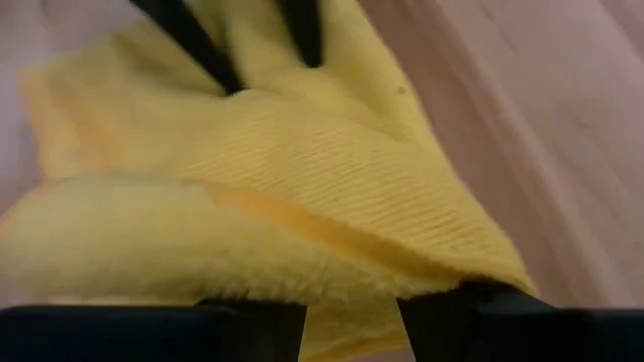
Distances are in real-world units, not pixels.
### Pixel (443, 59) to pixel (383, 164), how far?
5.4 cm

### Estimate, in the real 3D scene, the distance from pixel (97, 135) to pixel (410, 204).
12.9 cm

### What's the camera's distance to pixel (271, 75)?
12.8 cm

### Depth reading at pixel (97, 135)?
13.5 cm

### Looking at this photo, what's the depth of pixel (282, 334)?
6.2 cm

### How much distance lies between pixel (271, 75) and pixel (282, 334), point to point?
9.8 cm

